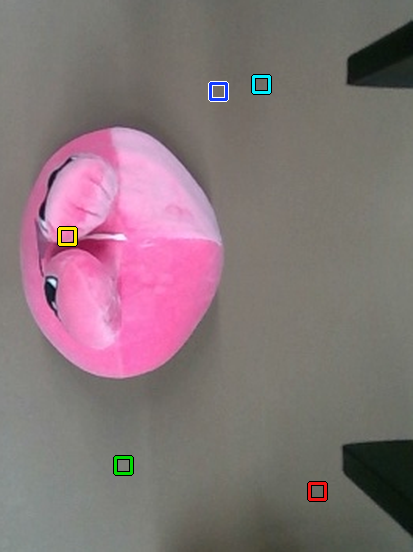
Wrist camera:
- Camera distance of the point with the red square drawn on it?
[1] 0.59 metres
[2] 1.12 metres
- [1]
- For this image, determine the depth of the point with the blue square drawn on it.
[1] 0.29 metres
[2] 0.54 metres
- [2]
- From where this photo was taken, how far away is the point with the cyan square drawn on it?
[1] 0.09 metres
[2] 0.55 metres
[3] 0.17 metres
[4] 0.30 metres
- [2]
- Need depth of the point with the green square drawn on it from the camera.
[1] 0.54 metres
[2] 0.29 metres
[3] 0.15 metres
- [1]
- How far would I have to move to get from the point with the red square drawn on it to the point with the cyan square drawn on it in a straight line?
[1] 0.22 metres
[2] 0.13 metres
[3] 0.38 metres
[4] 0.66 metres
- [3]
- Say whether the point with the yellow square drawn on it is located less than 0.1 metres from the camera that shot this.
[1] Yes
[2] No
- [2]
